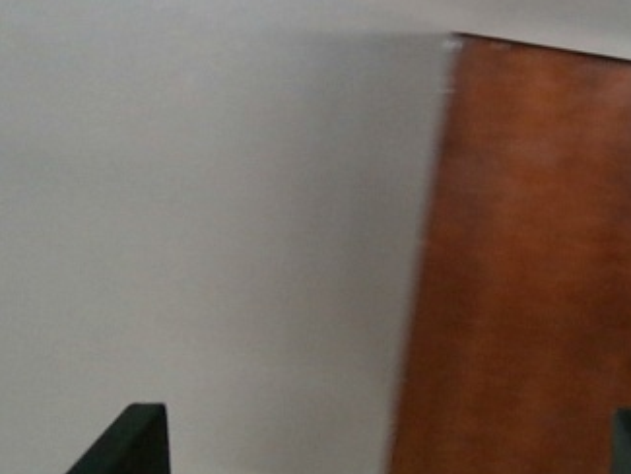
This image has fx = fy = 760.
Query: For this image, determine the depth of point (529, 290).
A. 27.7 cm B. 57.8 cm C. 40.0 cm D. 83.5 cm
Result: C
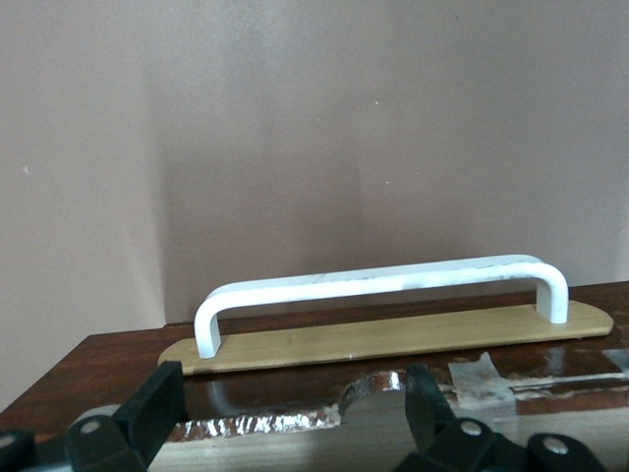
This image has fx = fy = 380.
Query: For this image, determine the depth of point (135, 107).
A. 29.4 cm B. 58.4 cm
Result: A
